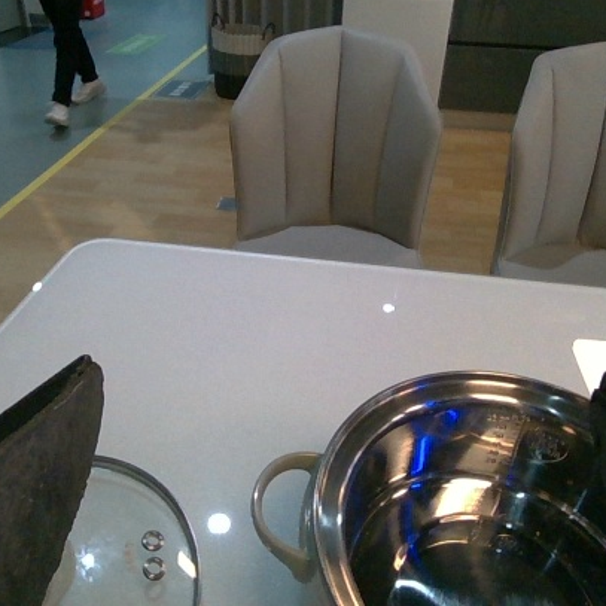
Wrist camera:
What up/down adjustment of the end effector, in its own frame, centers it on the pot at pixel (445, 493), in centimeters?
28cm down
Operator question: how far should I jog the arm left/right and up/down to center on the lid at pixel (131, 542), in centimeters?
13cm left, 35cm down
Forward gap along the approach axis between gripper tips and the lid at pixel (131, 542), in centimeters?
Around 21cm
